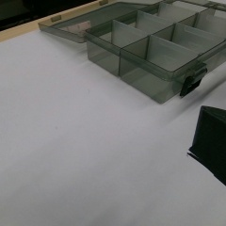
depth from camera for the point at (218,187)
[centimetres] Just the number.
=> 16.4
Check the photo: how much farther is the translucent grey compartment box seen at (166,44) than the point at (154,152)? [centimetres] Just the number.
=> 5.9
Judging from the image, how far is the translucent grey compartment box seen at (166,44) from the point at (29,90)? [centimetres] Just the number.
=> 16.7
